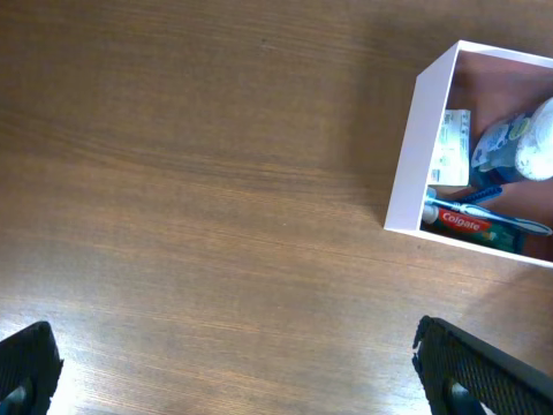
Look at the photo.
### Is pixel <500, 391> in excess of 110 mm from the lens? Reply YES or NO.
NO

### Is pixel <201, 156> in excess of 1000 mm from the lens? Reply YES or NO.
NO

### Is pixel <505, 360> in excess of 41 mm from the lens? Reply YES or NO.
YES

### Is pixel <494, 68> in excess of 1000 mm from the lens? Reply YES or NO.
NO

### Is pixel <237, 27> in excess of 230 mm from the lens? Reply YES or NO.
YES

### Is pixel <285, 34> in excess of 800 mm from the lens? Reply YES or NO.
NO

